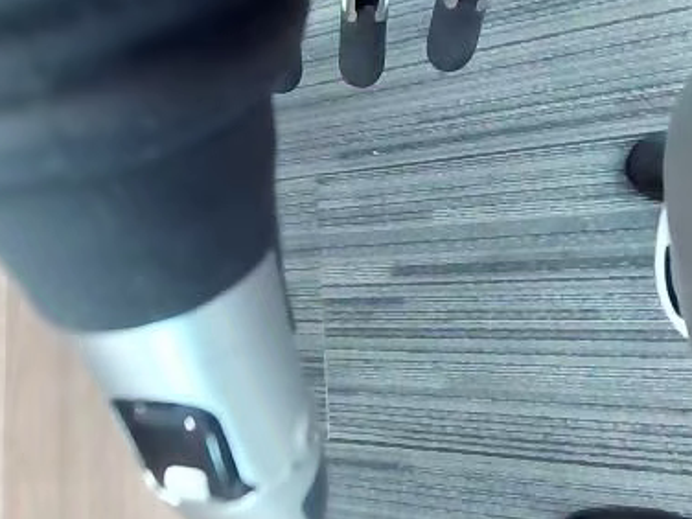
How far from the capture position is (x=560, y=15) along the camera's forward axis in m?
0.57

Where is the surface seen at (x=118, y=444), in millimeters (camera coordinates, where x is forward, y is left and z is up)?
(704, 286, -231)

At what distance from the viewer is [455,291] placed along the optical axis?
0.62m

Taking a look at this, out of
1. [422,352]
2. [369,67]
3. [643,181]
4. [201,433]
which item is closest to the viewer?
[201,433]

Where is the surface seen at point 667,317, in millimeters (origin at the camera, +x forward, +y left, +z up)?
(551, -293, -51)

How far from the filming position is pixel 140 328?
0.05 meters

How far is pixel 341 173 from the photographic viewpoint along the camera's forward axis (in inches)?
26.18

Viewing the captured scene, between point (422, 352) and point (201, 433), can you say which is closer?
point (201, 433)

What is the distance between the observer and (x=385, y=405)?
650 millimetres

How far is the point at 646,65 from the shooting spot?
54.8 cm

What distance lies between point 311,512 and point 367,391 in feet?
1.94

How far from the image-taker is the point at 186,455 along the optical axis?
0.06m

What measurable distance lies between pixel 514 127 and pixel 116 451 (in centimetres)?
60.8

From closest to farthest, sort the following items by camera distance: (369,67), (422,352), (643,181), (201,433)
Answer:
(201,433) → (369,67) → (643,181) → (422,352)

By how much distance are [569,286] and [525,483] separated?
20.1 cm

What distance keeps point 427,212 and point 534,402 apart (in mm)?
219

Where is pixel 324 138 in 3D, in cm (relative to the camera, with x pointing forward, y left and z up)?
(67.1, 2.7, 14.7)

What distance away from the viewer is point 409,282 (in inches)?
25.08

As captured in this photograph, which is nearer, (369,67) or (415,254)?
(369,67)

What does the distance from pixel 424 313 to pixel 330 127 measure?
0.24 meters

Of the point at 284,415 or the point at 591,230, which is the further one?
the point at 591,230

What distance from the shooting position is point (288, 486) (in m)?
0.07

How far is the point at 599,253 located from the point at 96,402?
2.016 ft
